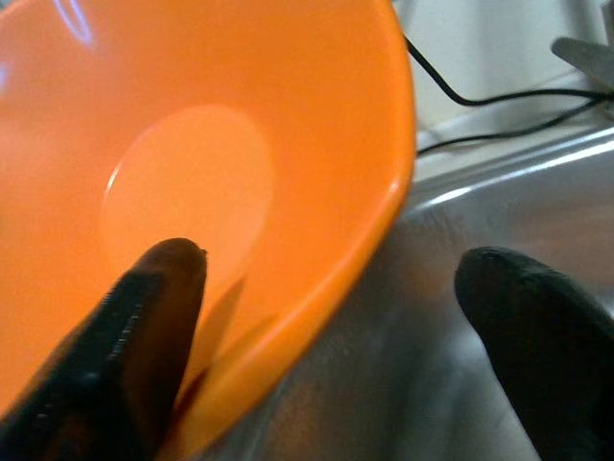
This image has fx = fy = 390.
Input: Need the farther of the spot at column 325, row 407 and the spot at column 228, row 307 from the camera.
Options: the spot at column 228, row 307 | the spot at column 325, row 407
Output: the spot at column 325, row 407
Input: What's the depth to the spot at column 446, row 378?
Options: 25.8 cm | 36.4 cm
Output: 36.4 cm
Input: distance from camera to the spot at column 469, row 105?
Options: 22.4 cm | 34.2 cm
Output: 34.2 cm
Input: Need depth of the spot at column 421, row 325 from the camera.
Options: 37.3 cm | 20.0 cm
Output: 37.3 cm
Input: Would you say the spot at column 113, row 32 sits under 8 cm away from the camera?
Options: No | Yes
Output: No
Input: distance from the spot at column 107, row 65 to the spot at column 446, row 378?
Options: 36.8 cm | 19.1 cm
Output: 36.8 cm
